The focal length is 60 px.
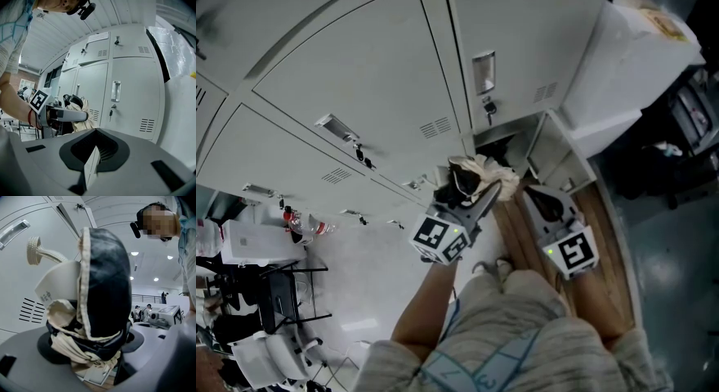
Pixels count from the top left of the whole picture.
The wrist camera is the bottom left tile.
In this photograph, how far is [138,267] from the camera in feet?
15.05

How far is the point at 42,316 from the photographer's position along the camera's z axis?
0.370 feet

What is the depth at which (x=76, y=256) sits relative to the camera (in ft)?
0.69

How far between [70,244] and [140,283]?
8457mm

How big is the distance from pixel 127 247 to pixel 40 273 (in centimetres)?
163.6

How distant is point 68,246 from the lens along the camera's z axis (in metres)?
0.16

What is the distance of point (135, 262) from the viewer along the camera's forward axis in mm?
4153

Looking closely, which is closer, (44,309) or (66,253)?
(44,309)

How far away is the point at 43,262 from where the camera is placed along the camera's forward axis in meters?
0.10

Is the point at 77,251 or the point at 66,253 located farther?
the point at 77,251

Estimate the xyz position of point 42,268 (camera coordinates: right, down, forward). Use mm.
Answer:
(-144, -69, 103)

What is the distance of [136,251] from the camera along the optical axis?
1051 millimetres

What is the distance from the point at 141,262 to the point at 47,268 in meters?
6.08

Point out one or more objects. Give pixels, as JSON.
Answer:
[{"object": "cream cord", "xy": [36, 251]}, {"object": "white tag", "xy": [46, 296]}, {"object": "railing", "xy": [152, 298]}]

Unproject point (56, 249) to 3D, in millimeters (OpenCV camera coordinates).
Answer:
(-127, -142, 125)

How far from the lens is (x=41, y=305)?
111 mm

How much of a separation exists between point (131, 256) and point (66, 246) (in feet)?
17.72

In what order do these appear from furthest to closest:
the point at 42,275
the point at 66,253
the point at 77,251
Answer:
the point at 77,251
the point at 66,253
the point at 42,275
